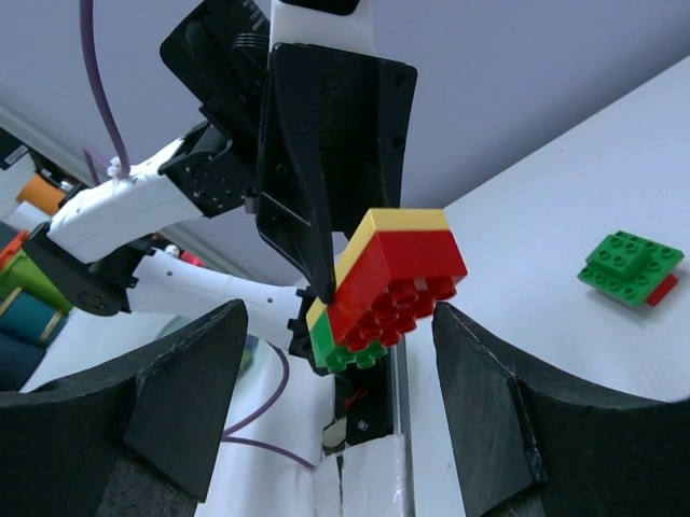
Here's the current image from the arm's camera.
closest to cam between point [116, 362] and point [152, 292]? point [116, 362]
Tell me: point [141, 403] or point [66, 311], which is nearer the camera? point [141, 403]
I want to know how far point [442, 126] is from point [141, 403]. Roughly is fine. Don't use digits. sixty-five centimetres
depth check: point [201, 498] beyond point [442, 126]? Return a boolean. false
